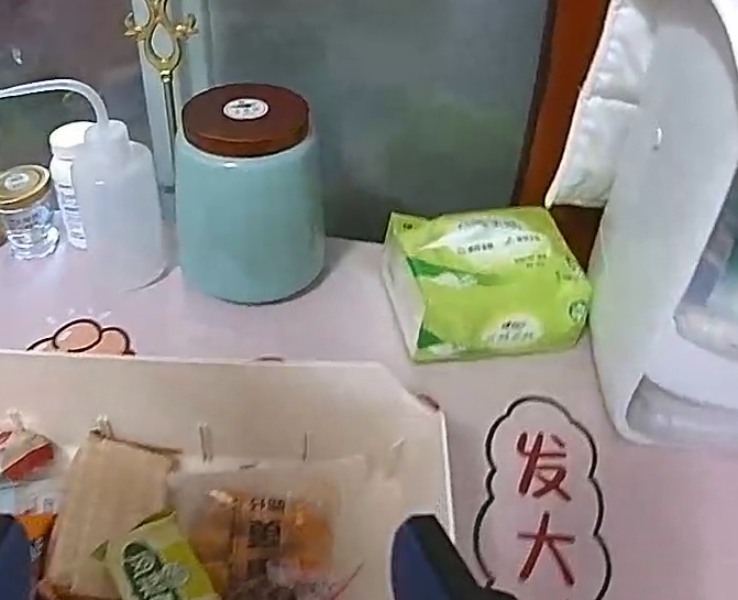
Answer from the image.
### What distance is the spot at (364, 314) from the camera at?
50.3 cm

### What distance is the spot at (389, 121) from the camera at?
53.7 cm

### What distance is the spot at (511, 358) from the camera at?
48.3 cm

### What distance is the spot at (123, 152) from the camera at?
43.7 cm

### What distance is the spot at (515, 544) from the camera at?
37.6 cm

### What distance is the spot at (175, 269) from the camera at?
52.0 cm

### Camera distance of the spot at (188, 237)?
47.4 cm

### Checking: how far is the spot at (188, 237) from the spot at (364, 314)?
14.2 cm

